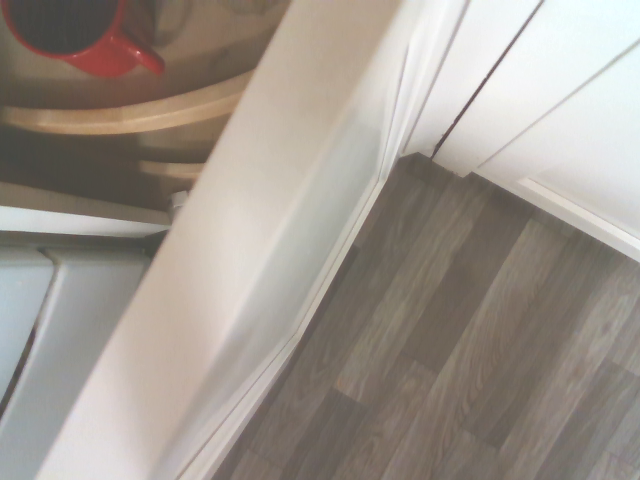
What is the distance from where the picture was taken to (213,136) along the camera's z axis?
80.5cm

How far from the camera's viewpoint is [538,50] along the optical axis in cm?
40.9

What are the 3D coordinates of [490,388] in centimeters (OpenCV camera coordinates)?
(25.3, 21.8, 90.6)

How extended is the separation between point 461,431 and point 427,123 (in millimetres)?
469

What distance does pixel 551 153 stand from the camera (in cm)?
60.5

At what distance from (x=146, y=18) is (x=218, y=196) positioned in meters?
0.403

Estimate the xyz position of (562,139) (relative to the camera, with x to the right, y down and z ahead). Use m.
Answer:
(0.219, -0.093, 0.551)

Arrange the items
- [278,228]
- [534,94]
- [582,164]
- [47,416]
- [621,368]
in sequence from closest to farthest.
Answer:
[278,228]
[534,94]
[582,164]
[47,416]
[621,368]

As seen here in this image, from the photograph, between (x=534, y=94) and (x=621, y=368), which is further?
(x=621, y=368)

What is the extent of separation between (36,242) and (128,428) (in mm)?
584

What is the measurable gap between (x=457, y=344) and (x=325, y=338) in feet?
0.649

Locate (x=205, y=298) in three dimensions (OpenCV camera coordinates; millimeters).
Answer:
(-23, 11, 119)

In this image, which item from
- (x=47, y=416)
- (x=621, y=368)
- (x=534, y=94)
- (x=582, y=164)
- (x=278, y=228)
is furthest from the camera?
(x=621, y=368)

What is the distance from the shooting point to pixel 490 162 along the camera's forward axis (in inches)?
29.40

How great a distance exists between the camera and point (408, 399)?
91.3 centimetres

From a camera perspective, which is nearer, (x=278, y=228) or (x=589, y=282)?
(x=278, y=228)

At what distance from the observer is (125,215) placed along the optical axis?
2.248ft

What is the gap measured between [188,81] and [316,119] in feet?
1.317

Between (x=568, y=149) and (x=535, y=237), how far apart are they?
355mm

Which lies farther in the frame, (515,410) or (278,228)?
(515,410)

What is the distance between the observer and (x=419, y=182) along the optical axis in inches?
36.05

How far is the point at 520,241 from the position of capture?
0.904 metres

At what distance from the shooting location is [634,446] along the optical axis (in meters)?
0.893
